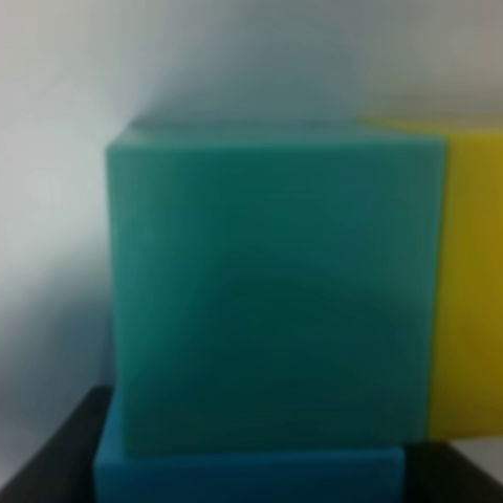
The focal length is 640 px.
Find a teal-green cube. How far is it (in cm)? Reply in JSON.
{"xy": [276, 246], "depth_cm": 7.8}
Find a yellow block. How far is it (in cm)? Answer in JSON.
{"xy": [485, 379], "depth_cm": 9.1}
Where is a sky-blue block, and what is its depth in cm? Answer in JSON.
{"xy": [327, 476], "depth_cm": 8.8}
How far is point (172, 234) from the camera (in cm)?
7.7
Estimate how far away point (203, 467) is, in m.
0.09
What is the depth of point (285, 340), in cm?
8.2
